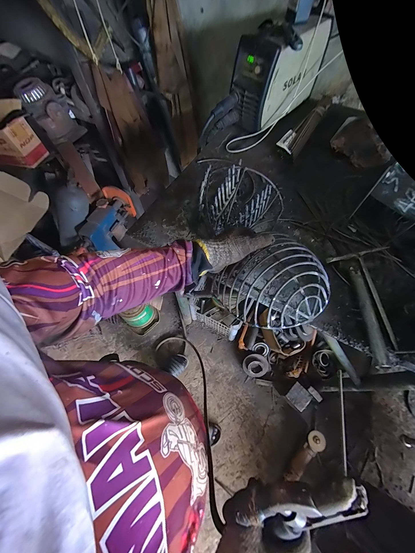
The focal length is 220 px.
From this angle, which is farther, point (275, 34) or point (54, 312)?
point (275, 34)

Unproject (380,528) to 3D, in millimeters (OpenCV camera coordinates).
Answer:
(703, 1025, 883)

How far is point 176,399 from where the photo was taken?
1.051 ft

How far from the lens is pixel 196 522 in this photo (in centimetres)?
27.1

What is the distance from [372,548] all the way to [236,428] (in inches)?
25.08

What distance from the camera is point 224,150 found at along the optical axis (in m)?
0.754

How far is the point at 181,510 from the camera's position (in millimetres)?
250

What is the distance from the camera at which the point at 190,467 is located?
0.916 ft

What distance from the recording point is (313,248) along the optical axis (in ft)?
1.859

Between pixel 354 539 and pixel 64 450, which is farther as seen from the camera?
pixel 354 539

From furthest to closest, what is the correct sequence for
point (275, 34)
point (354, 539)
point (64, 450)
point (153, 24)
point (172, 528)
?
point (354, 539)
point (153, 24)
point (275, 34)
point (172, 528)
point (64, 450)

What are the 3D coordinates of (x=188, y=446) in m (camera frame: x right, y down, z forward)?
(-0.025, 0.223, 0.286)

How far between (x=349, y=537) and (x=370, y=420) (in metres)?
0.465

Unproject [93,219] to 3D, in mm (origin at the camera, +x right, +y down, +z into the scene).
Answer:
(-650, -324, 1237)

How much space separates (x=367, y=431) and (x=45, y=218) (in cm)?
196.7

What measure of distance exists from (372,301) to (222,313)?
2.689ft

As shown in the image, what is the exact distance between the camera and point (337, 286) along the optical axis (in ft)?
1.666

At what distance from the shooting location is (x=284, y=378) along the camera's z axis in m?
1.170

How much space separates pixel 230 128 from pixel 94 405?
861 millimetres

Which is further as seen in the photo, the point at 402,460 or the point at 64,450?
the point at 402,460

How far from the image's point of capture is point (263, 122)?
731 millimetres

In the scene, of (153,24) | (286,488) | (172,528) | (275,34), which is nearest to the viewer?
(172,528)

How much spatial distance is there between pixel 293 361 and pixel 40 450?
123.2 cm
